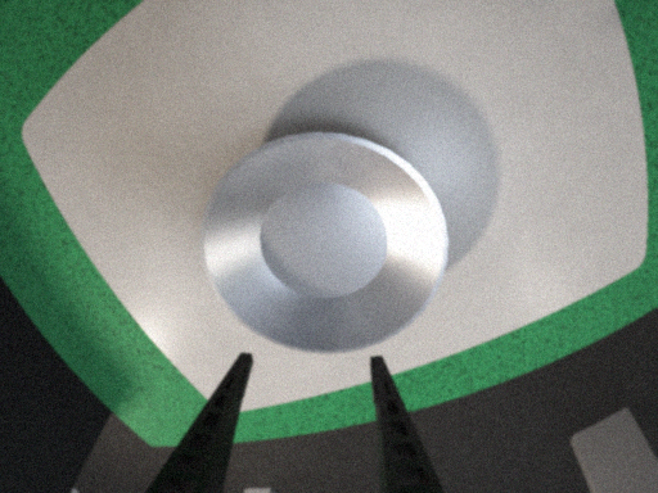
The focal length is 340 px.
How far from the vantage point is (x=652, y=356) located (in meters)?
1.158

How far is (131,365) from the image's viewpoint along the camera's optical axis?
0.914 ft

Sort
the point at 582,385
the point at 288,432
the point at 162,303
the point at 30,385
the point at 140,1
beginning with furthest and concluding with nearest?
the point at 582,385
the point at 30,385
the point at 288,432
the point at 162,303
the point at 140,1

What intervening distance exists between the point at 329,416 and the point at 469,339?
148 mm

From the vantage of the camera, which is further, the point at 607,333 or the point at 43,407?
the point at 43,407

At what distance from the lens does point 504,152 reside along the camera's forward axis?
0.177 m

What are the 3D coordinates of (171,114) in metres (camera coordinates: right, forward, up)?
(-0.093, 0.176, 0.077)

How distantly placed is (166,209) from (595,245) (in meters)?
0.306

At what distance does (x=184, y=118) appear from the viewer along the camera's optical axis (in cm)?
17.7

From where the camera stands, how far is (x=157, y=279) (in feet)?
0.751

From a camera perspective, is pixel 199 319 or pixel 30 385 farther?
pixel 30 385

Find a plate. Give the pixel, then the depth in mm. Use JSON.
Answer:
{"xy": [323, 243], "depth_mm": 205}

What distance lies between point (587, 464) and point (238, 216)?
2.209 m

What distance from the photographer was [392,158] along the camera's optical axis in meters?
0.159

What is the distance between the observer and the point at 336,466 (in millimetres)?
1527

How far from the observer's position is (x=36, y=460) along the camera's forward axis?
0.293 meters

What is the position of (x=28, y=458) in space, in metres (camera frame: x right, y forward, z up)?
(-0.430, 0.282, -0.305)

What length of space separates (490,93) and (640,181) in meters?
0.147
